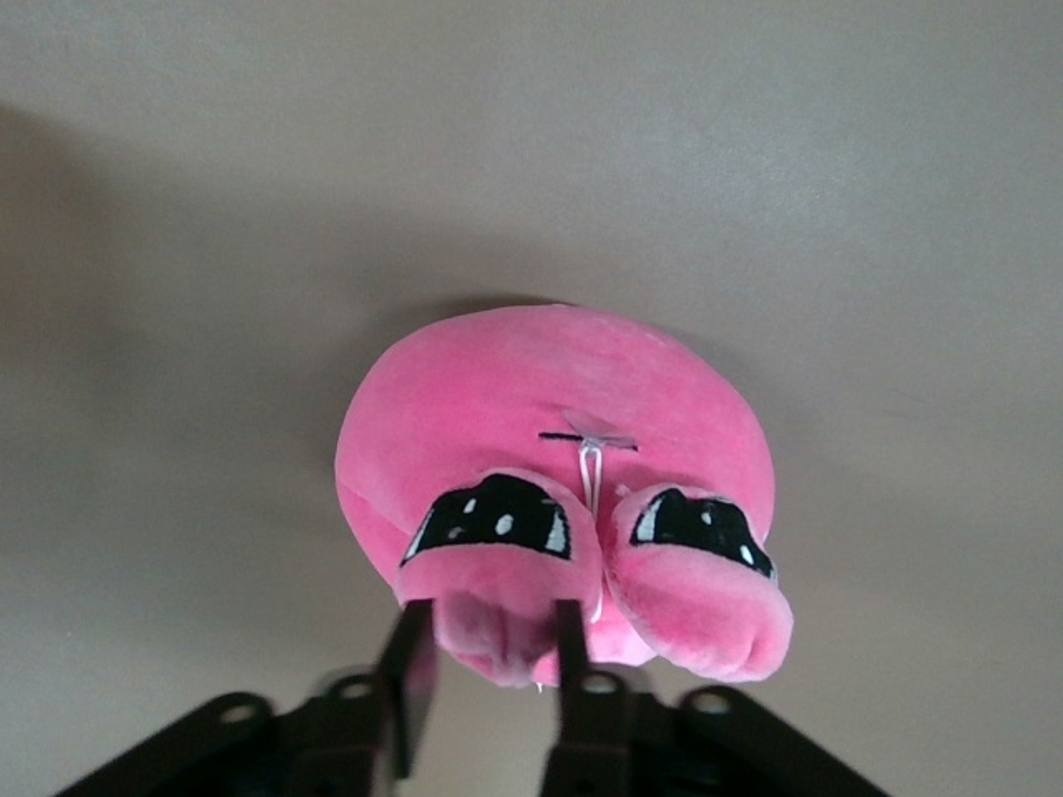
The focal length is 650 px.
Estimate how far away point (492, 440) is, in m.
0.21
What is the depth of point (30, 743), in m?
0.42
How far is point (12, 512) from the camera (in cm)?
37.2
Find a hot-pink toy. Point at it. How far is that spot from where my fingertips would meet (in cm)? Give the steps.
Where the fingertips would meet: pixel (493, 635), depth ≈ 16.4 cm
Hot-pink toy: pixel (537, 457), depth ≈ 20.5 cm
Forward = object depth − fingertip depth = 20.5 − 16.4 = 4.1 cm
Right of the fingertips ≈ 1.1 cm
Down from the fingertips ≈ -4.2 cm
Total distance = √(forward² + right² + down²) = √(4.1² + 1.1² + (-4.2)²) = 6.0 cm
